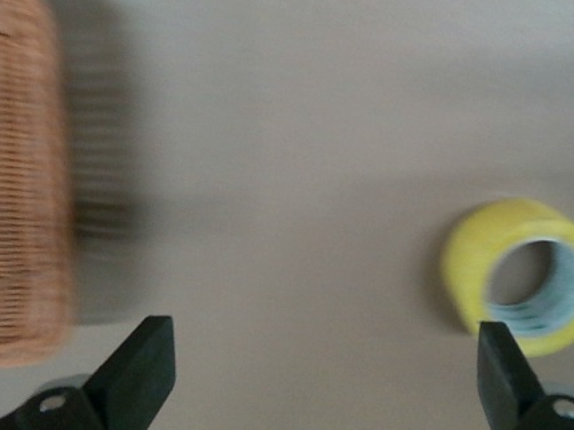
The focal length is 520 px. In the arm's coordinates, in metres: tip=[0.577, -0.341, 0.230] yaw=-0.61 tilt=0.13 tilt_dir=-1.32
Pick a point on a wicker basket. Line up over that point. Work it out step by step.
Wicker basket: pixel (0, 293)
Where the gripper would land: (314, 185)
Gap right in the image ≈ -0.222 m
Gap up in the image ≈ -0.065 m
Image right, in the arm's axes = (cos(yaw), sin(yaw)) = (cos(-0.61), sin(-0.61)) = (0.820, -0.573)
Image up, in the arm's axes = (-sin(yaw), cos(yaw)) = (0.573, 0.820)
Move = gap right × image right + gap up × image up = -0.222 × (0.820, -0.573) + (-0.065) × (0.573, 0.820) = (-0.219, 0.074) m
Target = tip + move = (0.577, -0.341) + (-0.219, 0.074) = (0.358, -0.267) m
Distance to move = √((-0.219)² + 0.074²) = 0.231 m
Already lined up (within 0.02 m)? 0.231 ≥ 0.02, so no
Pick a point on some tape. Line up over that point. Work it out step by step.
Tape: pixel (570, 301)
Where the gripper would land: (314, 185)
Gap right in the image ≈ 0.190 m
Gap up in the image ≈ -0.093 m
Image right, in the arm's axes = (cos(yaw), sin(yaw)) = (cos(-0.61), sin(-0.61)) = (0.820, -0.573)
Image up, in the arm's axes = (-sin(yaw), cos(yaw)) = (0.573, 0.820)
Move = gap right × image right + gap up × image up = 0.190 × (0.820, -0.573) + (-0.093) × (0.573, 0.820) = (0.103, -0.185) m
Target = tip + move = (0.577, -0.341) + (0.103, -0.185) = (0.680, -0.526) m
Distance to move = √(0.103² + (-0.185)²) = 0.212 m
Already lined up (within 0.02 m)? 0.212 ≥ 0.02, so no
